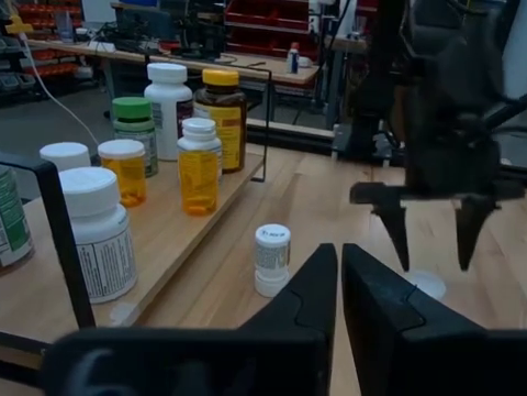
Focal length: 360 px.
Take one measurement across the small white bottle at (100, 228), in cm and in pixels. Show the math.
Actual span ≈ 10.1 cm
Edge pixels: (86, 168), (118, 297)
Apparent span = √((118 − 86)² + (297 − 168)²) = 133 px
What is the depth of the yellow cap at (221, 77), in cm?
46.0
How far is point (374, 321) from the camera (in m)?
0.07
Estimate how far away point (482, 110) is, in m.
0.31
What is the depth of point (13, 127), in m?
2.89
